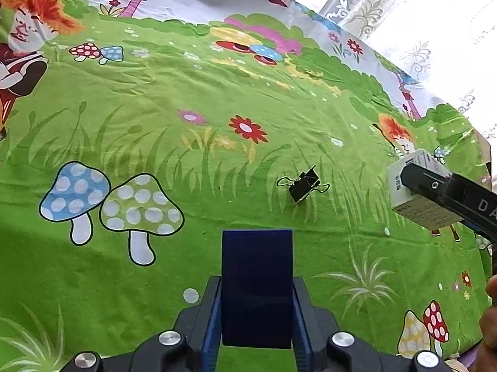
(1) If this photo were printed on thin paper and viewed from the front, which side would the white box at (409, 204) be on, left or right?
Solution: right
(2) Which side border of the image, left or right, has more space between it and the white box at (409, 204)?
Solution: left
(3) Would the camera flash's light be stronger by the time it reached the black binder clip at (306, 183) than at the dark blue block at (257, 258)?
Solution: no
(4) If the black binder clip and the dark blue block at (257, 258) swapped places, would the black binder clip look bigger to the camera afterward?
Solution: yes
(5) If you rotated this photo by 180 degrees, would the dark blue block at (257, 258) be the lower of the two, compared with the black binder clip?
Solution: no
